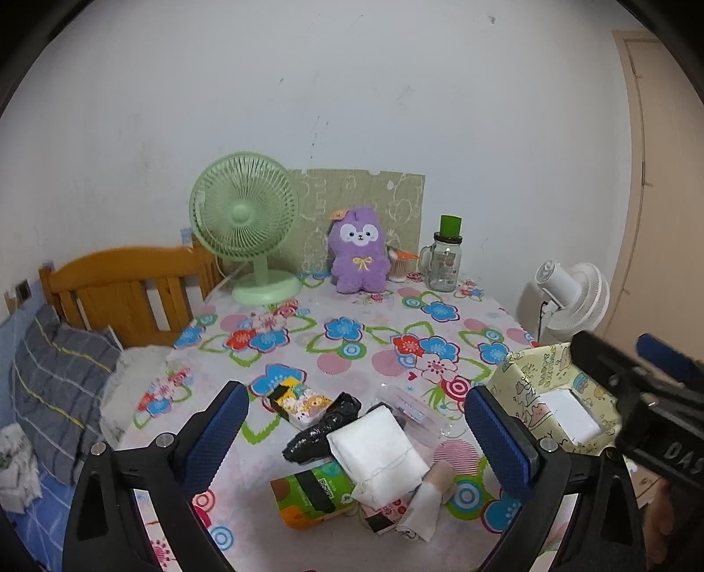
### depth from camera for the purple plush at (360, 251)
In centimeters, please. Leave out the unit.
61.3

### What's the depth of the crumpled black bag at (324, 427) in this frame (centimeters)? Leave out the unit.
25.6

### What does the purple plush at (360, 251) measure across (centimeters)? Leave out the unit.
13.5

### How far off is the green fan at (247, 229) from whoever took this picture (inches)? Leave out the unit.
17.8

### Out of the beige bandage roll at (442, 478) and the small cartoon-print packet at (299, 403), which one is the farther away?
small cartoon-print packet

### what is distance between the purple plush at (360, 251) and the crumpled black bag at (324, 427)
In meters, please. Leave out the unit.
0.439

